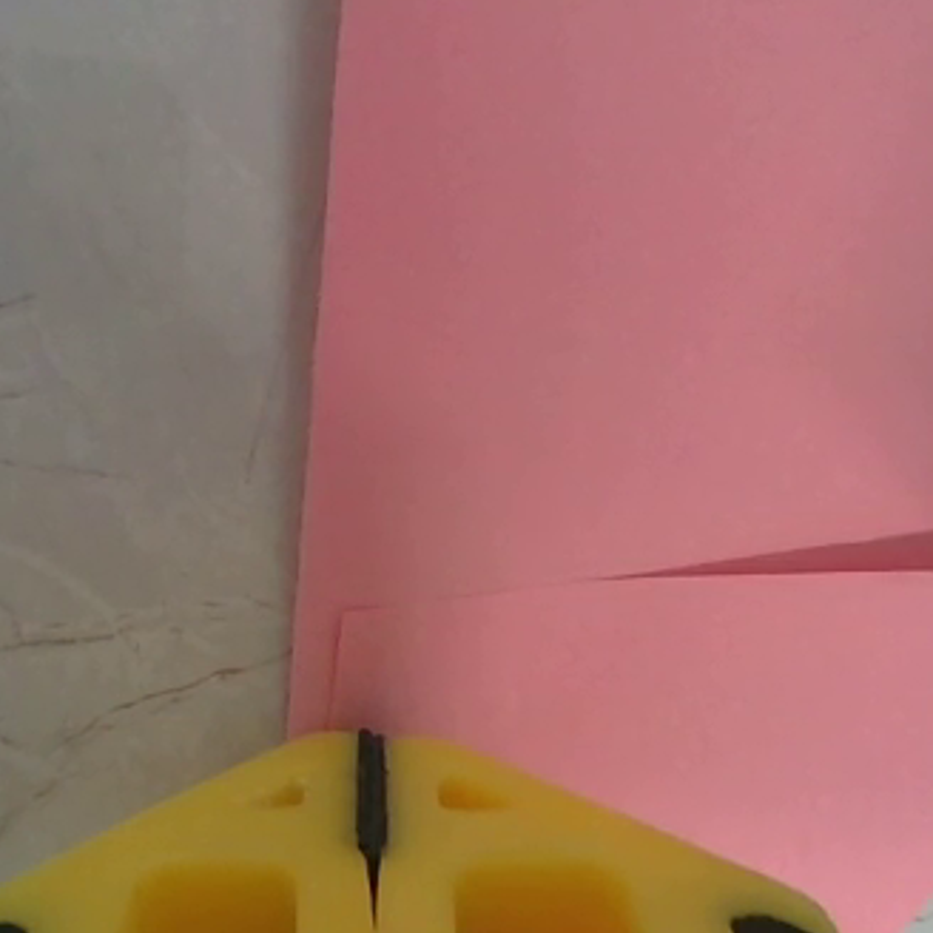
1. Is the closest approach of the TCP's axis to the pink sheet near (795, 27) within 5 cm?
Nope.
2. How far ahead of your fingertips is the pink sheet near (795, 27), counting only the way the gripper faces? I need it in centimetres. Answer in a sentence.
The approach depth from the fingertips to the pink sheet near (795, 27) is about 3.2 cm.
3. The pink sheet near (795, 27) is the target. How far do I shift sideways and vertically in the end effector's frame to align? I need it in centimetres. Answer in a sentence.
To line the gripper up with the pink sheet near (795, 27) in its own frame, it should move 3.7 cm to the right and 5.7 cm up.
